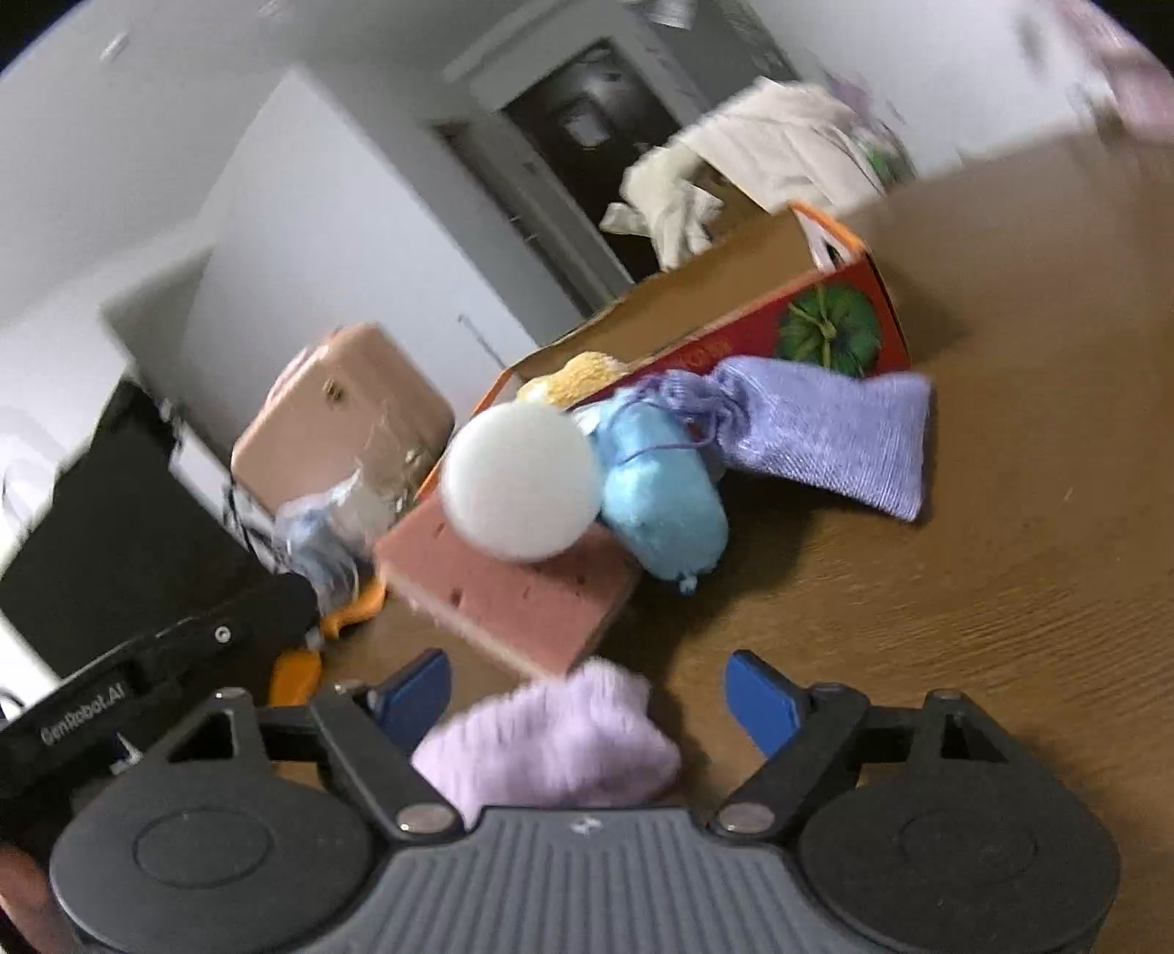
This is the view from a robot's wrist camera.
Query: Which is safer from a crop that removes the top part of the photo, the blue soft roll or the pink sock at <551, 742>?
Result: The pink sock
Query: Suppose the image is mirrored across its horizontal midline. Is the lilac knitted pouch then left or right of centre?
Result: Right
Query: If some code reports x(the pink sock at <551, 742>) < x(the lilac knitted pouch) for this photo, which way across the image, right or left, does its x-axis run?
Result: Right
Query: Turn the image upside down: which of the pink sock at <551, 742> or the lilac knitted pouch would now appear higher?
Result: The pink sock
